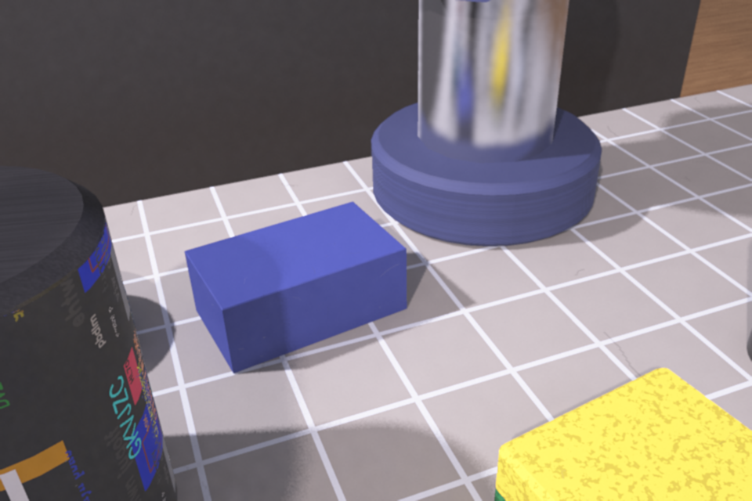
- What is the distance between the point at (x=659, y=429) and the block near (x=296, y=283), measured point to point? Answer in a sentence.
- The direct distance between the point at (x=659, y=429) and the block near (x=296, y=283) works out to 137 mm.
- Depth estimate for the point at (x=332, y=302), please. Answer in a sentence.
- The camera sees the point at (x=332, y=302) at a depth of 292 mm.
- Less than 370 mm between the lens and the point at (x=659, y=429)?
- yep
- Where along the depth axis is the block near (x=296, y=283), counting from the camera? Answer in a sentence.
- The range from the camera to the block near (x=296, y=283) is 279 mm.
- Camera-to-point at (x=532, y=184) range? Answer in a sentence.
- Relative to the camera, the point at (x=532, y=184) sits at a depth of 338 mm.
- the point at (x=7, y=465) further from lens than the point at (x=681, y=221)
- nope
